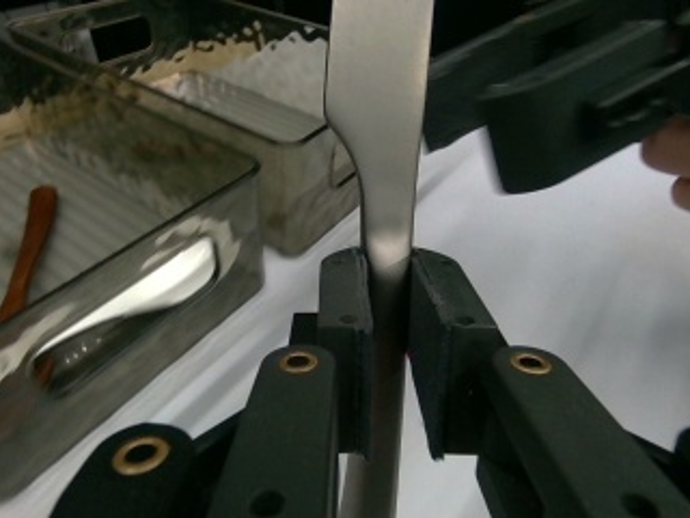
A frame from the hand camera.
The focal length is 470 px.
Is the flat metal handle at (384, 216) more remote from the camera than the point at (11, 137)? No.
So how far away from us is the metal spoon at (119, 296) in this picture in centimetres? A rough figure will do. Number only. 17
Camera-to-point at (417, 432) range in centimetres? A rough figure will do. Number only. 21
